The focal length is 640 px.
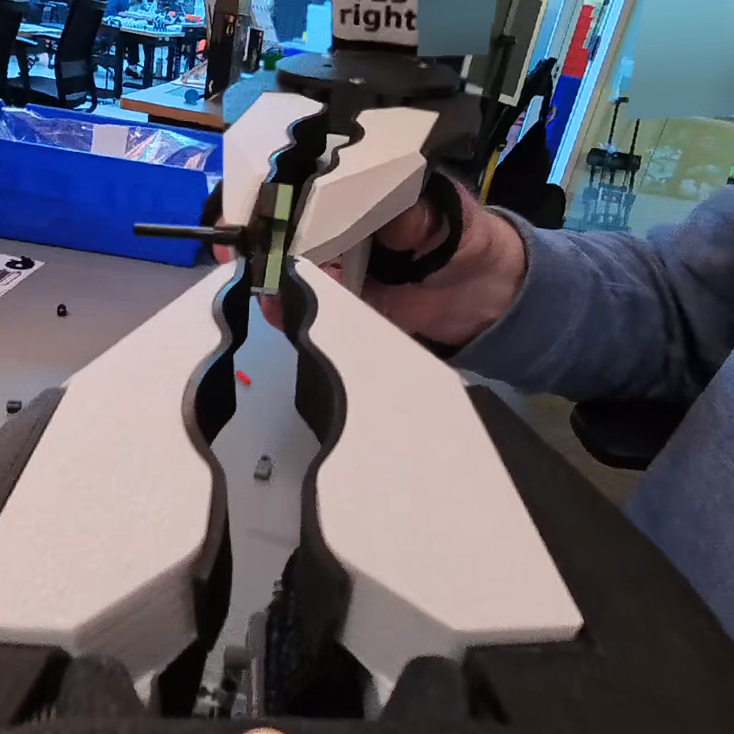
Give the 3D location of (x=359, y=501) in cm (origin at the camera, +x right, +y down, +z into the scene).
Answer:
(-0.2, 1.6, 7.8)

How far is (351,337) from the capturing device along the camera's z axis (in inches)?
4.19

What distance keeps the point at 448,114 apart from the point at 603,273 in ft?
0.643

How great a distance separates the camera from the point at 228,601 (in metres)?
0.279

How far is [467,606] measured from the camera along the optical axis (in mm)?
69

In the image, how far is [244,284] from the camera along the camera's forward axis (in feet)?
0.398

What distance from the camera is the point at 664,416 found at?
1.542ft

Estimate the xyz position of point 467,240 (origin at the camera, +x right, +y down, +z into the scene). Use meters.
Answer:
(0.041, -0.058, 0.291)

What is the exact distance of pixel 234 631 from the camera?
0.914 feet

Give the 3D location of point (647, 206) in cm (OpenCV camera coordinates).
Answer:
(172.8, -105.5, 435.9)

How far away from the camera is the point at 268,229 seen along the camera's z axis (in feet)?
0.503

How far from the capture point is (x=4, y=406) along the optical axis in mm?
367

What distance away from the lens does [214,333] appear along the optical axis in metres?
0.104
